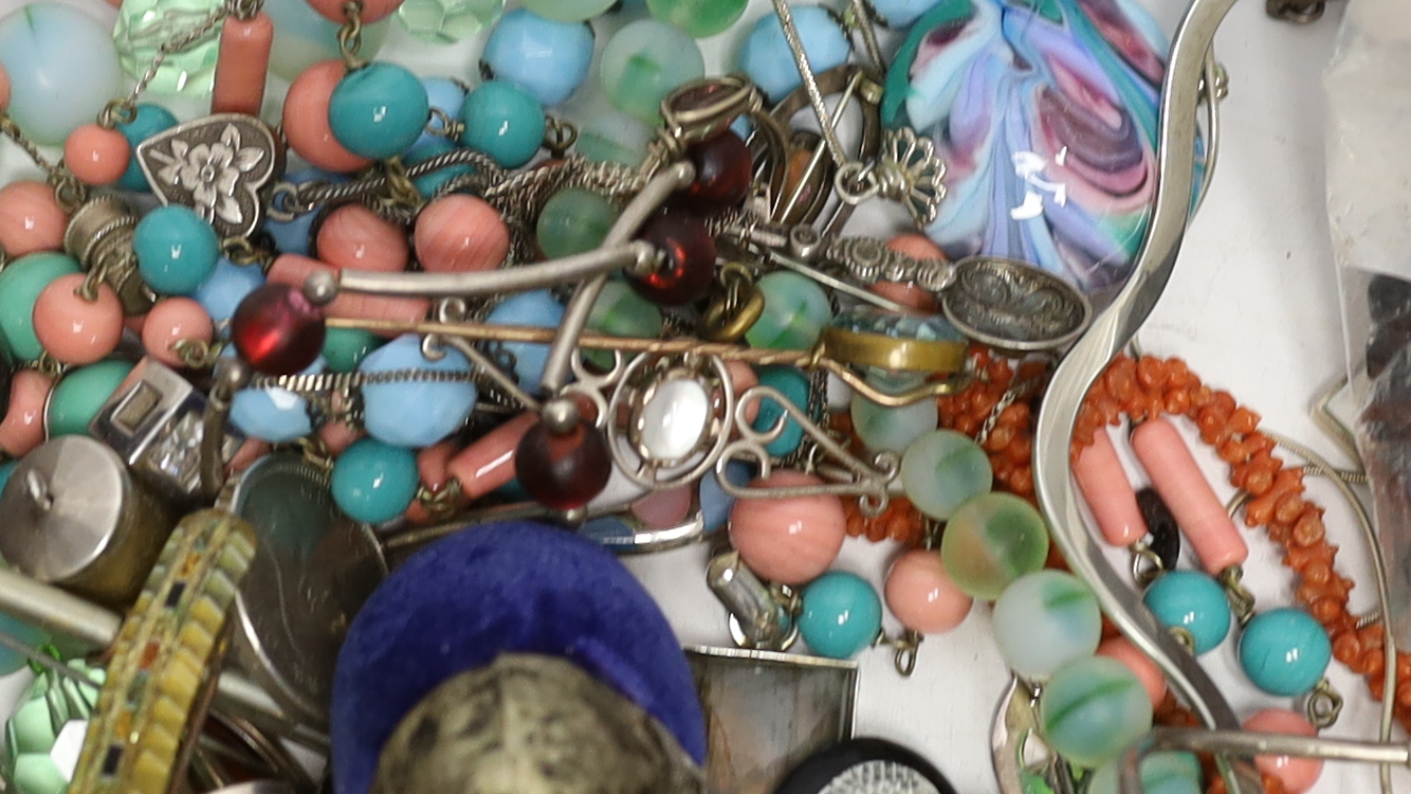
How far do you reckon the blue velvet pincushion at (499,620) is from pixel (414,230)?
0.042 metres

The blue velvet pincushion is how far from the camera?
0.235 metres

Estimate the camera's range to pixel (972,266).
0.256 metres

